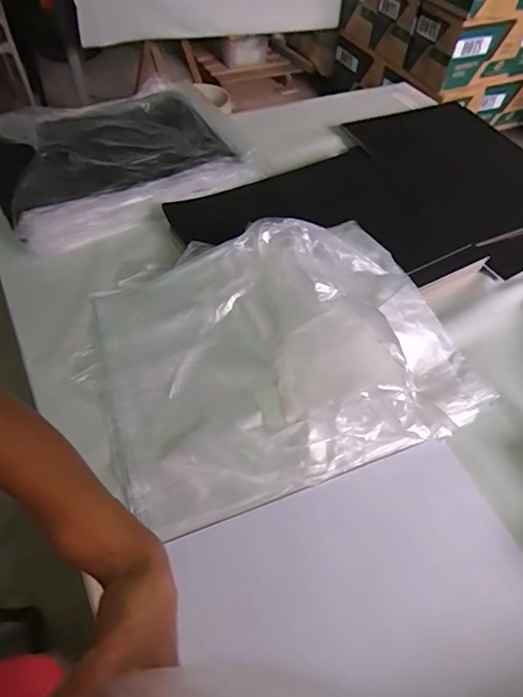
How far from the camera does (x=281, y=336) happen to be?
2.494 ft

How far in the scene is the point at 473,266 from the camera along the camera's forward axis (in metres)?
0.956

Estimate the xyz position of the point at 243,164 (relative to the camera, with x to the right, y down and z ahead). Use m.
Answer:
(-0.039, -0.412, 1.064)

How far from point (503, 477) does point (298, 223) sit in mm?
522

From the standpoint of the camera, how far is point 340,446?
692mm

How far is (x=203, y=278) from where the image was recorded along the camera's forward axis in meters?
0.838

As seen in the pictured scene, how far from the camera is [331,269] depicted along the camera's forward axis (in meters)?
0.847

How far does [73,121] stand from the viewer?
120.8cm

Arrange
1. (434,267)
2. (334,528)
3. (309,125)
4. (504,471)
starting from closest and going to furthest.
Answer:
(334,528) < (504,471) < (434,267) < (309,125)

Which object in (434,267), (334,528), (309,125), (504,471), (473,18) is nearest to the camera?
(334,528)

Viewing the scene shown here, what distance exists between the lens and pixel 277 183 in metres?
1.100

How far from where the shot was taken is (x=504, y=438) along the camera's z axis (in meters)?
0.743

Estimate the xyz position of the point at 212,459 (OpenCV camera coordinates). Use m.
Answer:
(-0.070, 0.158, 0.675)

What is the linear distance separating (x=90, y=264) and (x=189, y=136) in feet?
1.481

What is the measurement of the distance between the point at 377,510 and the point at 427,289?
1.506 ft

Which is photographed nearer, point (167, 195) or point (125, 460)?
point (125, 460)

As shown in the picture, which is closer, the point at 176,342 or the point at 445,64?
the point at 176,342

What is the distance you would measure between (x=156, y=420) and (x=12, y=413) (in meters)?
0.349

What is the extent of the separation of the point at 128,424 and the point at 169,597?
0.404m

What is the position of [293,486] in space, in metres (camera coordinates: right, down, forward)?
(0.044, 0.193, 0.660)

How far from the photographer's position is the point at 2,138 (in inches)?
41.18

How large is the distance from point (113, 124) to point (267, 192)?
417 mm

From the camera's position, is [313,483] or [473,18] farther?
[473,18]
